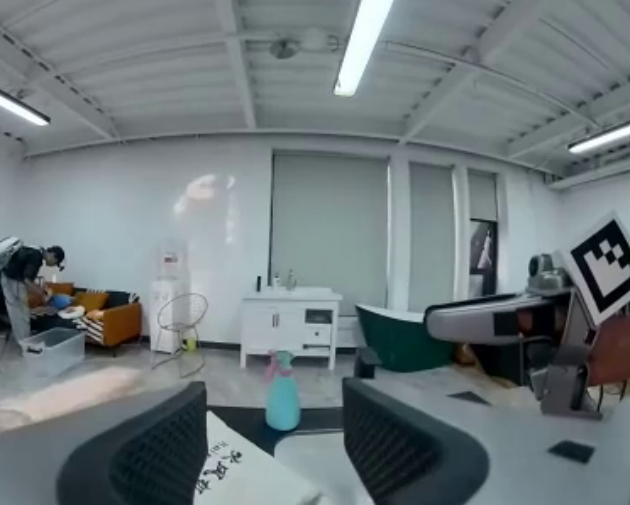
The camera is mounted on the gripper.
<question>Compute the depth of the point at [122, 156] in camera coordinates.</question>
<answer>267.6 centimeters</answer>
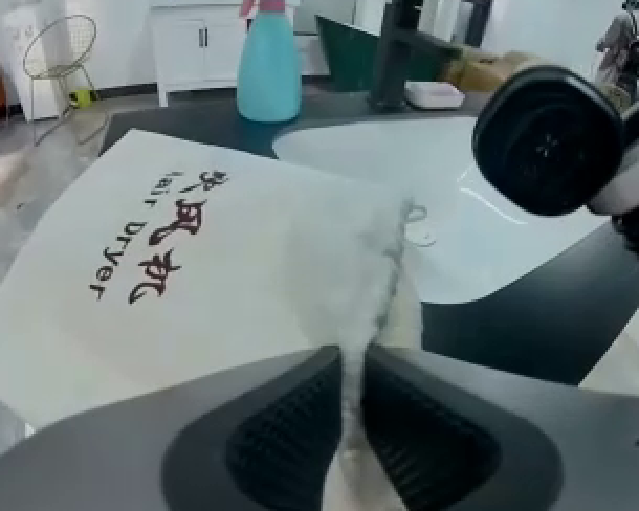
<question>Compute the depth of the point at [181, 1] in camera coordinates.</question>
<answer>149.0 centimeters</answer>
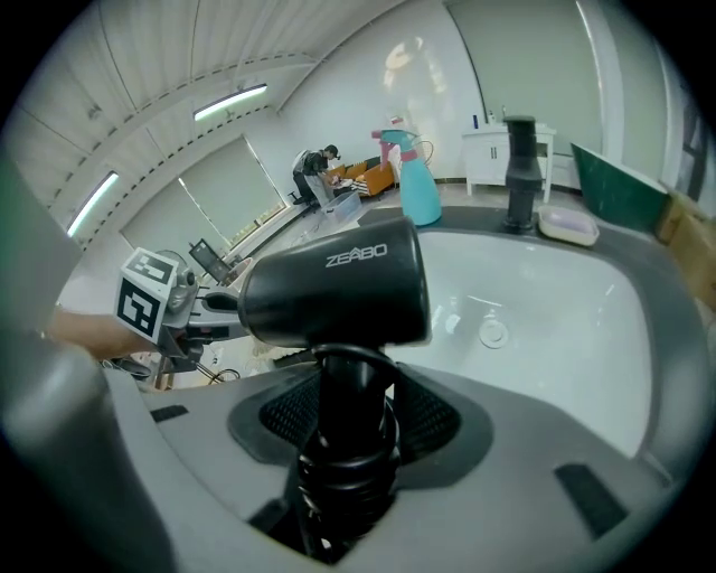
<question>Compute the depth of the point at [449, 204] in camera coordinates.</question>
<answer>180.3 centimeters</answer>
